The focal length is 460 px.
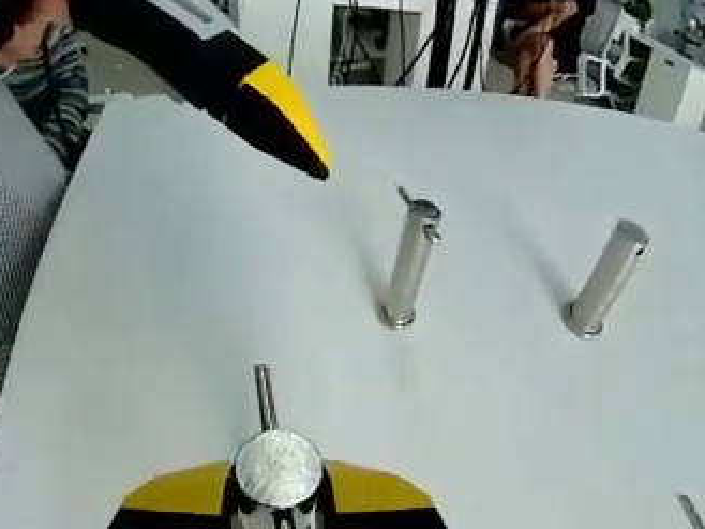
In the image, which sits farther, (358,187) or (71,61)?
(71,61)

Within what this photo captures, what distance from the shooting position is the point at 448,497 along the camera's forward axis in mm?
152

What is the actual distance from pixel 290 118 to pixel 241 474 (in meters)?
0.12

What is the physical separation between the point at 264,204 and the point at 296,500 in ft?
0.69

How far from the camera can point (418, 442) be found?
16.9 centimetres

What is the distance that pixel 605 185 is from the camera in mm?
377

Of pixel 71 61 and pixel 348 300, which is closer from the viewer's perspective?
pixel 348 300

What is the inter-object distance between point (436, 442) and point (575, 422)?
72mm

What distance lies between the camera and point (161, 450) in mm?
148

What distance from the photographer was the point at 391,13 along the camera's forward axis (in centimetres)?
217.2

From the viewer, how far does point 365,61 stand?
248.8 cm

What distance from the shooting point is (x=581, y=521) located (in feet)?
0.48

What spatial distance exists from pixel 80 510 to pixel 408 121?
389 mm

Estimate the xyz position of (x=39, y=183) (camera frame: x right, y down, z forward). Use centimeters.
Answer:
(-21.3, -5.8, 25.6)

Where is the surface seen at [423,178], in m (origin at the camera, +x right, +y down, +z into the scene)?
(0.053, -0.062, 0.326)

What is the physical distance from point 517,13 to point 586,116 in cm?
171.0

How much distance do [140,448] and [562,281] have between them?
243mm

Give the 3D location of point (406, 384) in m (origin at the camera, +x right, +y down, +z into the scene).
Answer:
(0.024, 0.051, 0.190)

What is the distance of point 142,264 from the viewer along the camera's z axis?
222 mm

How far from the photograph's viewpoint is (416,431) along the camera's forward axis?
0.17m

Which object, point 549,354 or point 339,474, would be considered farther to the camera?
point 549,354

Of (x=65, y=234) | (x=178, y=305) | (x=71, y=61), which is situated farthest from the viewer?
(x=71, y=61)

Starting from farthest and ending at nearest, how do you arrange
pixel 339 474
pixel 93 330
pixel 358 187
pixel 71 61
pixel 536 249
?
pixel 71 61, pixel 358 187, pixel 536 249, pixel 93 330, pixel 339 474
